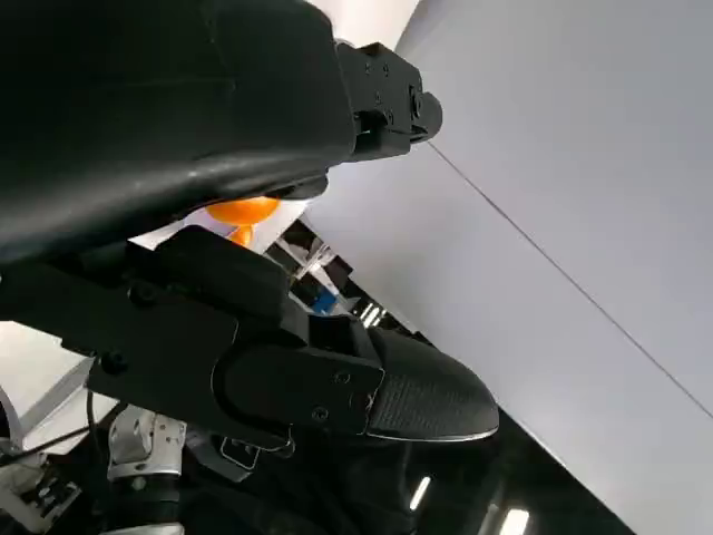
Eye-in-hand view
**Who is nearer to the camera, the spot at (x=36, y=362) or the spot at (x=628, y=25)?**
spot at (x=36, y=362)

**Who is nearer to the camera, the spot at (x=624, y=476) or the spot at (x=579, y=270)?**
spot at (x=579, y=270)

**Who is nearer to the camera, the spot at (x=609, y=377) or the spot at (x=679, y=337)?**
spot at (x=679, y=337)

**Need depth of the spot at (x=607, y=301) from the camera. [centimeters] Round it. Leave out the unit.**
59

